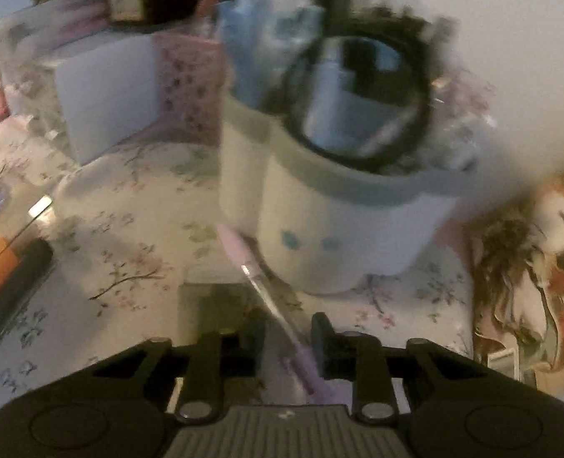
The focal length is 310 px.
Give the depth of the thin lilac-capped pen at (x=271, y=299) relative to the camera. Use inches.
6.7 inches
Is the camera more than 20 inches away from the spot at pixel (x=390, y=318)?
no
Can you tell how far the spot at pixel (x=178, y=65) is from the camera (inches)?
9.0 inches
